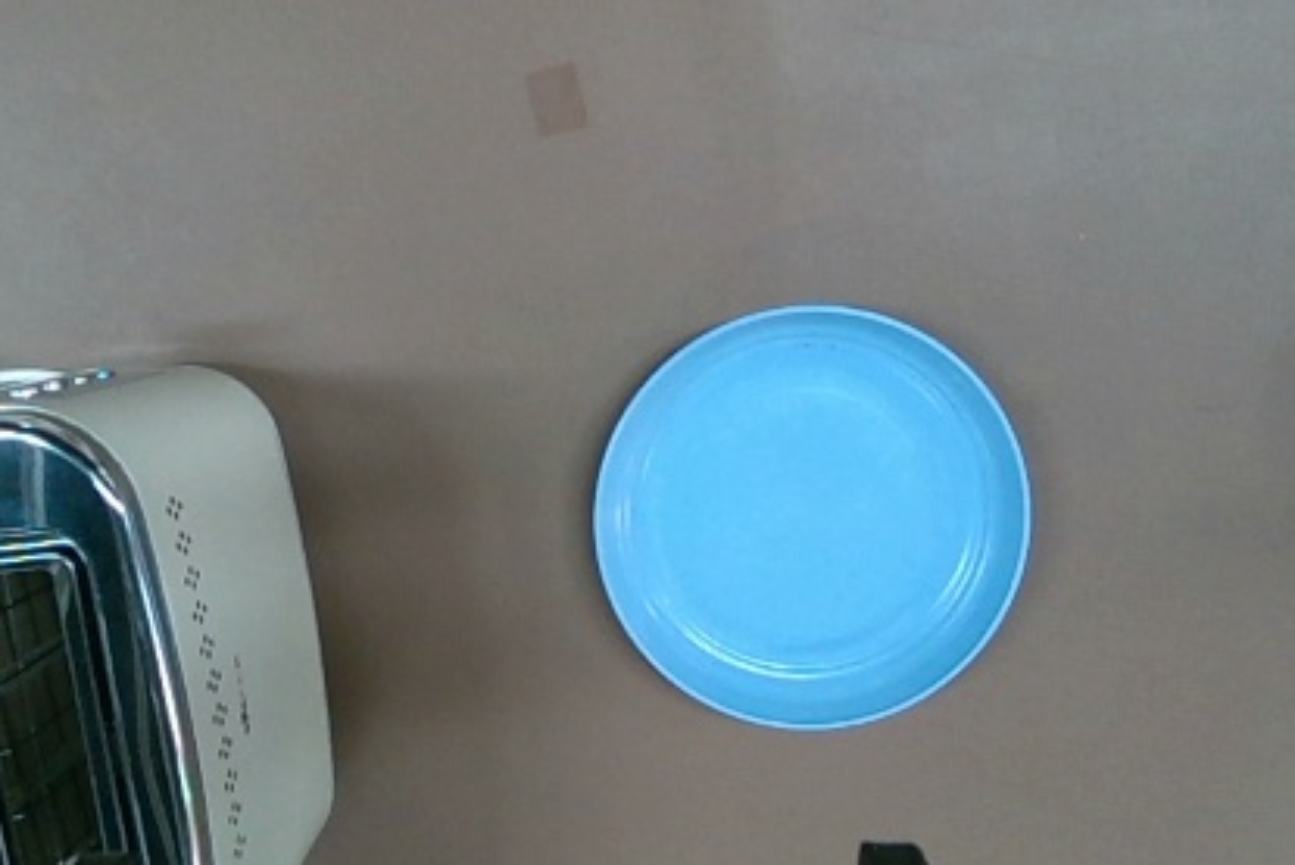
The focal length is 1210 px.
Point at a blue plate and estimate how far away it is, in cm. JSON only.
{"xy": [812, 494], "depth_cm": 56.9}
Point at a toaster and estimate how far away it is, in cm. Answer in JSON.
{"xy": [79, 538], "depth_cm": 40.5}
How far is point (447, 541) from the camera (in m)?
0.588
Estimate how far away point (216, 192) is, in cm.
57.0
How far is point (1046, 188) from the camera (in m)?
0.554
